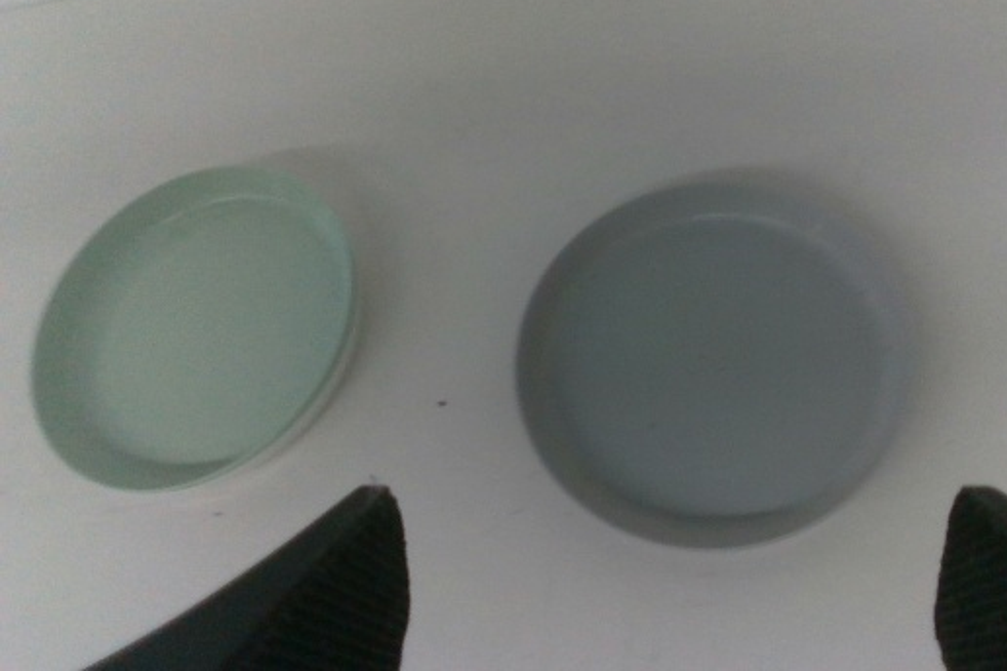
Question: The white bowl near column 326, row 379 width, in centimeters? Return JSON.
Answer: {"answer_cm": 17.9}

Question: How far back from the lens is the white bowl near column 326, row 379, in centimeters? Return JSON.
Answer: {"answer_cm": 44.7}

